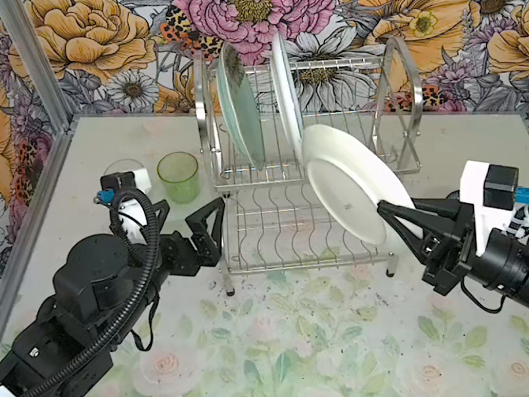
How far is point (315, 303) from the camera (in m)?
0.930
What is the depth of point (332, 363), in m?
0.860
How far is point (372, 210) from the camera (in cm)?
54.4
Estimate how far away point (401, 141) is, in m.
0.782
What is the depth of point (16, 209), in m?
1.067
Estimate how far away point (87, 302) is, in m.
0.469
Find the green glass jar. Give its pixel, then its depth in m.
(179, 171), 1.056 m
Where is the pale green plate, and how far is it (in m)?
(238, 105), 0.846 m
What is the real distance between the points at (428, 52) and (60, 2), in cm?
80.8
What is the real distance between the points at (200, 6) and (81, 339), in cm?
73.6
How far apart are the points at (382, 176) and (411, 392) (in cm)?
48.9
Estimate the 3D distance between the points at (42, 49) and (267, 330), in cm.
78.7
